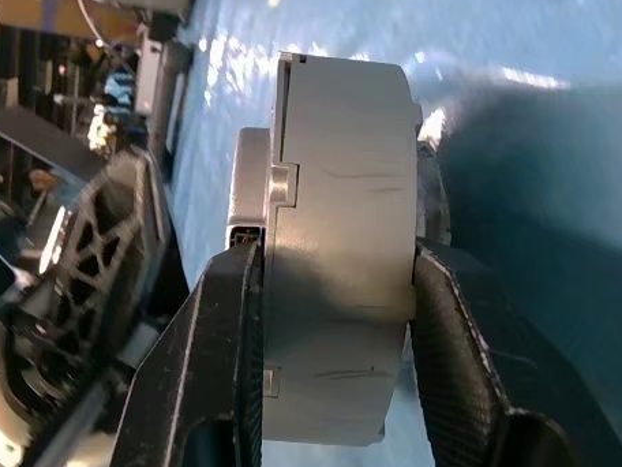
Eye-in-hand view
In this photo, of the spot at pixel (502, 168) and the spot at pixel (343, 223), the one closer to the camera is the spot at pixel (343, 223).
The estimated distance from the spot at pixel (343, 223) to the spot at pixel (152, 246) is 7.9 cm.
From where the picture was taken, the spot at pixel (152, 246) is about 15.0 cm away.
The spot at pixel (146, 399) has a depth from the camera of 6.4 cm.
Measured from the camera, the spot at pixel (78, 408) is 16.4 cm away.
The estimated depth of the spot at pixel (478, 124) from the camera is 13.6 cm.
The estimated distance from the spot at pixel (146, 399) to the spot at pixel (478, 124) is 10.6 cm.
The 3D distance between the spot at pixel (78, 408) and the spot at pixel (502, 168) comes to 14.1 cm.
